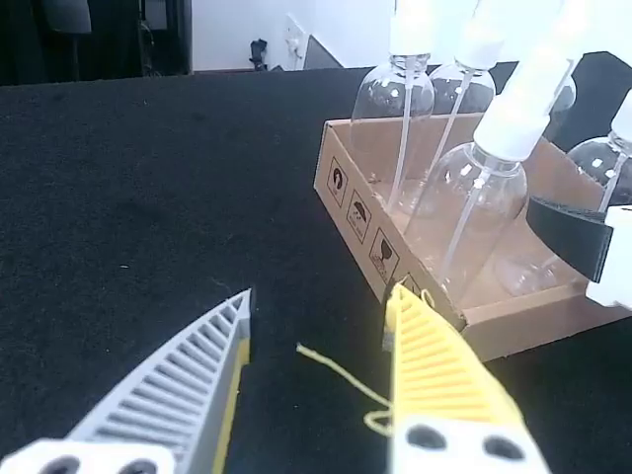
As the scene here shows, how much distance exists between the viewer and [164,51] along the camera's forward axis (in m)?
1.629

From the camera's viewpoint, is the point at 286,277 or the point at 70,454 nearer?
the point at 70,454

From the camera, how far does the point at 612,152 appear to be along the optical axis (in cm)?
24.0

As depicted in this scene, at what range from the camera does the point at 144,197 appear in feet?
0.920

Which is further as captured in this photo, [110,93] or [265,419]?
[110,93]

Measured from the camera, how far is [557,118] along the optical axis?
27.7cm

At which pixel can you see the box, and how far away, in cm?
(365, 231), 25.2 cm

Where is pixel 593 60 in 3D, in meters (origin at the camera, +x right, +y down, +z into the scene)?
(0.365, -0.213, 0.563)

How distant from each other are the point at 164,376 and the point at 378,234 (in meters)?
0.167

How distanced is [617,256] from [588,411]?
0.087 meters

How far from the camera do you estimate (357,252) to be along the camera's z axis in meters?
0.265

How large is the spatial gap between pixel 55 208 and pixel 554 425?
11.38 inches

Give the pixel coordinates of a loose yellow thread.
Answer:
(355, 382)

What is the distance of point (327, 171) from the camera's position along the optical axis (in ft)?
0.945

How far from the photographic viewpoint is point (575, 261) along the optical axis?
0.666ft

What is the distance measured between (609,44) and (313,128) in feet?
1.684

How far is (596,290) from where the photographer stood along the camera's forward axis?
193 mm

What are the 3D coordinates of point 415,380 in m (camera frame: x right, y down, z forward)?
(0.024, 0.032, 0.096)

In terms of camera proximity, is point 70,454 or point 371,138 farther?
point 371,138
